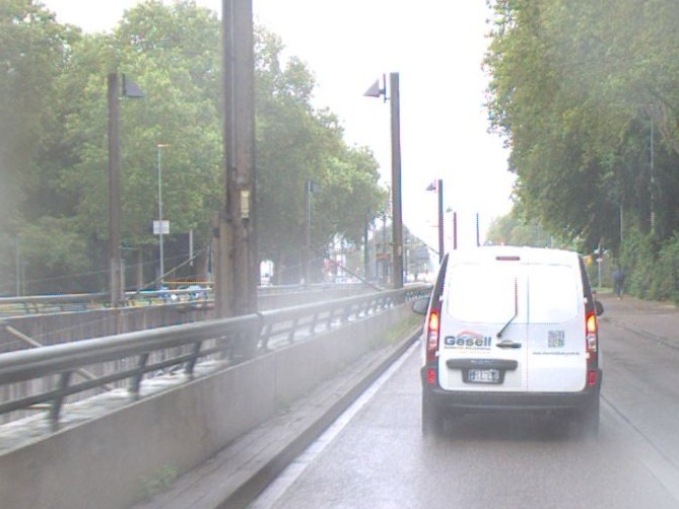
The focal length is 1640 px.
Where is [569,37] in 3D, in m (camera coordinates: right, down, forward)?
(9.71, -8.79, 68.69)

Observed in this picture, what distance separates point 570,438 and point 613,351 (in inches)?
37.1

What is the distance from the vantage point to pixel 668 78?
66219 mm

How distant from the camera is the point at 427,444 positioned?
14732 mm

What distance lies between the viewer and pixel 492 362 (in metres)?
14.9

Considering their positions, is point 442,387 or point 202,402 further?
point 442,387

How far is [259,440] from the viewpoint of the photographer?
548 inches

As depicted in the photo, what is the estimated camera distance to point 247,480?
11.4m

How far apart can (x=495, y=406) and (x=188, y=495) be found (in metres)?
5.19

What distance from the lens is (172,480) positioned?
35.5ft

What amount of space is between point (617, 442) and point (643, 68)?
2016 inches

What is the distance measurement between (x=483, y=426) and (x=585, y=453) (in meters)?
0.95

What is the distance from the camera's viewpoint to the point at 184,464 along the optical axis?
1141 centimetres

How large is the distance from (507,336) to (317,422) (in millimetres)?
2060

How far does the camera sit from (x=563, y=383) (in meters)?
14.9

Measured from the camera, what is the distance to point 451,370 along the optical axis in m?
15.0

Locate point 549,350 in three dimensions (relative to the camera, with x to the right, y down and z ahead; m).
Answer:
(1.92, 0.84, 14.88)

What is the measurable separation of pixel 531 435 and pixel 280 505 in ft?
15.4

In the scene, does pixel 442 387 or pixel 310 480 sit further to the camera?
pixel 442 387

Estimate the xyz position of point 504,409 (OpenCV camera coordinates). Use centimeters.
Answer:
(150, 135, 1486)
